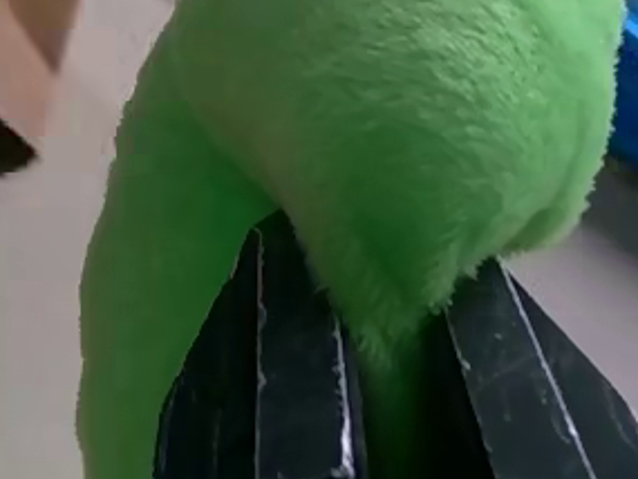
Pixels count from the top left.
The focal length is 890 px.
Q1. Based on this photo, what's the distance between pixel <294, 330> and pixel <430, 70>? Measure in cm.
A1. approx. 2 cm

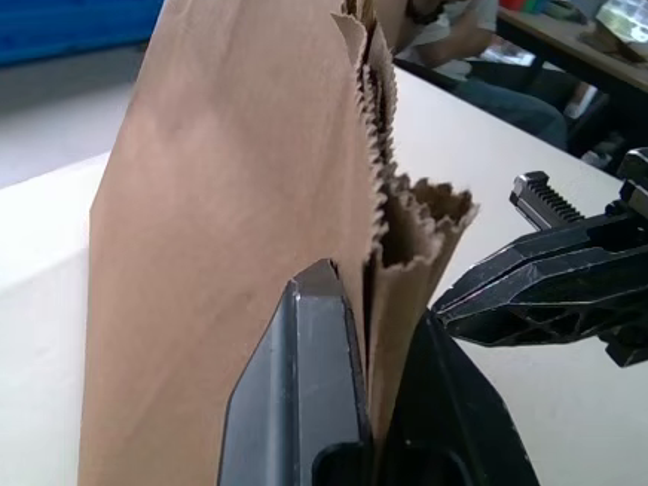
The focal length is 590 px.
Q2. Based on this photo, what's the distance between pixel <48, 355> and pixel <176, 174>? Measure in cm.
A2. approx. 9 cm

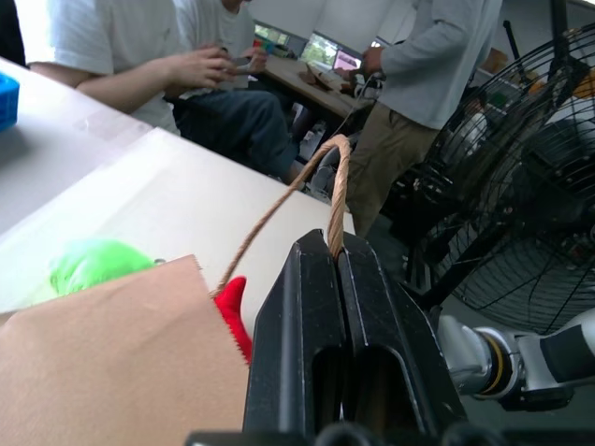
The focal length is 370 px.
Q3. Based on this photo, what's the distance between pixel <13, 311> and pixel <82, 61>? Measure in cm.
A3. approx. 58 cm

